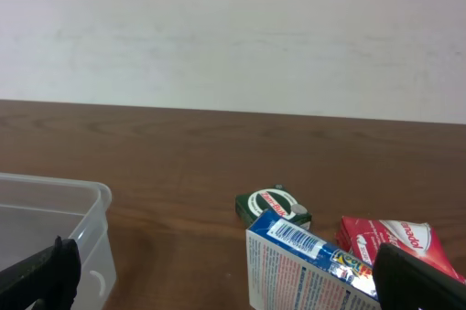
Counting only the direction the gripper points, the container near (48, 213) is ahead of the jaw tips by 151 mm.
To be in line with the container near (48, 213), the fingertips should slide 163 mm left.
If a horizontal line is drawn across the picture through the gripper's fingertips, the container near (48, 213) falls above it.
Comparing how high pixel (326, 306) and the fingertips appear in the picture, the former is lower.
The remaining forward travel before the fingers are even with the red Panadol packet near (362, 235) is 153 mm.
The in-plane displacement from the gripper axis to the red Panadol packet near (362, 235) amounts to 128 mm right and 113 mm down.
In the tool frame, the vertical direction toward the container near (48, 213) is down.
